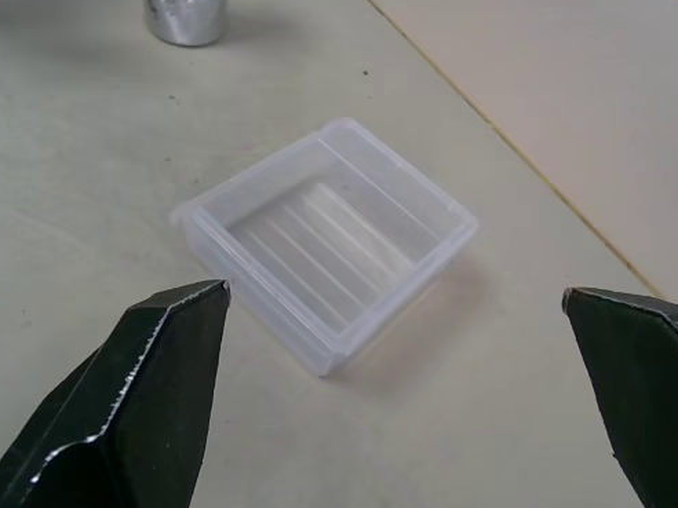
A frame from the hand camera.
(1) please estimate depth for the surface at (211, 211)
Measure in cm. Reply in plain English.
Solution: That's 25.0 cm.
(2) distance from camera to the surface at (55, 401)? Measure in cm. Reply in plain English.
Solution: Its depth is about 6.3 cm.
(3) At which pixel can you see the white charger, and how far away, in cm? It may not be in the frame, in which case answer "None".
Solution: None
(4) Point to the translucent ridged box, then give the depth in cm. It may not be in the frame, in which case answer "None".
Solution: (325, 241), 27.2 cm
